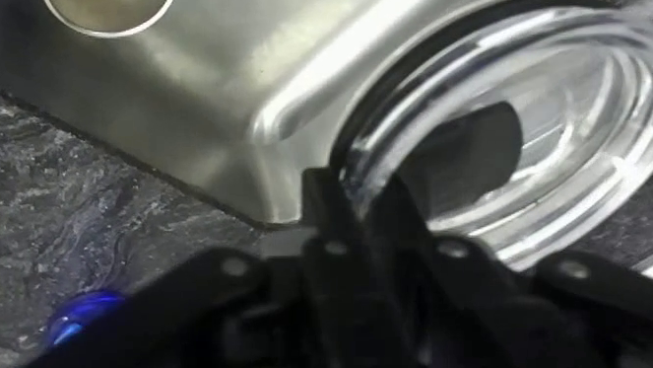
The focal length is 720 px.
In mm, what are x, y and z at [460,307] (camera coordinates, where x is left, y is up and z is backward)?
(-20, -18, -114)

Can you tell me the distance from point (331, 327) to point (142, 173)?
0.460 meters

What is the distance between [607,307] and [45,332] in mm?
614

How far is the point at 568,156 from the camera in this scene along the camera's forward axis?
20.2 cm

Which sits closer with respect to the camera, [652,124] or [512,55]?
[512,55]

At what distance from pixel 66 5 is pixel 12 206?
0.518ft

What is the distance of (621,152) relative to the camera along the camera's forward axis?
19.9cm

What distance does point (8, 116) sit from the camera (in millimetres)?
453

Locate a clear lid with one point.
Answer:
(553, 117)

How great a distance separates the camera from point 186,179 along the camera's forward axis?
22.97 inches

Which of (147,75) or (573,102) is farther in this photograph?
(147,75)

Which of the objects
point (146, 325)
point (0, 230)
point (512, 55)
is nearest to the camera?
point (146, 325)

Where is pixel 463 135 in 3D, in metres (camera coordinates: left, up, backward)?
(-0.034, 0.012, -0.188)

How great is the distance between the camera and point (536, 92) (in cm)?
18.9

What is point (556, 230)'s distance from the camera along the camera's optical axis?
0.205 m

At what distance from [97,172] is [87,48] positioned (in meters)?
0.113

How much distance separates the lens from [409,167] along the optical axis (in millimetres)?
185

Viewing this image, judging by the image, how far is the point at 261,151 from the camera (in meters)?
0.695
